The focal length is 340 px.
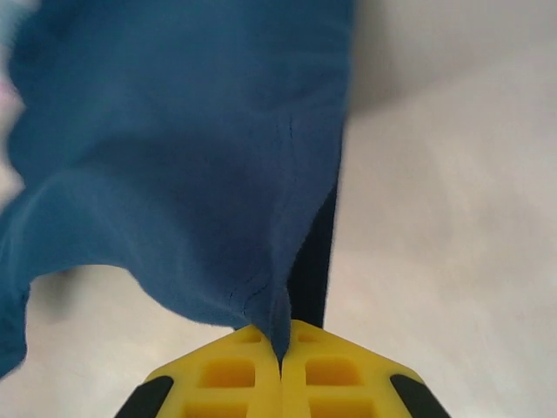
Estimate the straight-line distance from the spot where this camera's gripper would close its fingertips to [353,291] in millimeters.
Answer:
161

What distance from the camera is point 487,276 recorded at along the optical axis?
0.652 ft

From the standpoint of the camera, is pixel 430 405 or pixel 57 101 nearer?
pixel 430 405

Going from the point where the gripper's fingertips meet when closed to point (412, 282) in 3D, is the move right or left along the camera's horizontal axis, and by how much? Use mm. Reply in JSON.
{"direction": "right", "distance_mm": 89}

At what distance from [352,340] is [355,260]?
0.056m

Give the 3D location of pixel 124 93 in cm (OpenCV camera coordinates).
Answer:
(-14.0, -10.9, 31.8)

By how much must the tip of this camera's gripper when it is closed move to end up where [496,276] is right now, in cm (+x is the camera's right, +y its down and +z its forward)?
(12.7, 0.3, 10.4)

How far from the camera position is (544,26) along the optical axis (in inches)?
7.42

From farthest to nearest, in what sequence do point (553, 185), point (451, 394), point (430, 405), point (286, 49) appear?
point (286, 49)
point (451, 394)
point (553, 185)
point (430, 405)

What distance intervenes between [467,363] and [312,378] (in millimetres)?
181

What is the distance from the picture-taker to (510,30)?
19.7cm

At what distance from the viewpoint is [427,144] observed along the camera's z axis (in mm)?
219

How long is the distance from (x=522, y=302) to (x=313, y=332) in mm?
171

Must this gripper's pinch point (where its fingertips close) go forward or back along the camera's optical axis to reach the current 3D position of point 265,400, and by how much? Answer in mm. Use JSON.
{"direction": "back", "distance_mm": 36}

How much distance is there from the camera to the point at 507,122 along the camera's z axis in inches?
7.72

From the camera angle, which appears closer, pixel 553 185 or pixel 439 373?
pixel 553 185

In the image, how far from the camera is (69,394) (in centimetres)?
44.8

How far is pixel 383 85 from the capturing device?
23.6 cm

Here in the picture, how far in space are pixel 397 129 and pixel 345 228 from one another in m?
0.077

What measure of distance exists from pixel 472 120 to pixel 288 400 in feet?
0.685

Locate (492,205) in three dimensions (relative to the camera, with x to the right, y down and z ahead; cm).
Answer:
(12.8, -0.3, 19.9)

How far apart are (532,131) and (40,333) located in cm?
62.1

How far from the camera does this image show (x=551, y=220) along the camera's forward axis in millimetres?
184

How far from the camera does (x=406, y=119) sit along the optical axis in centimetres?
22.7

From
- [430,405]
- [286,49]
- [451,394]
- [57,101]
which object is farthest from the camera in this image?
[57,101]

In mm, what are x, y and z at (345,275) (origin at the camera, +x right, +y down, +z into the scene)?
(51, 47, 247)

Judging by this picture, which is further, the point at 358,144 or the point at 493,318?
the point at 358,144
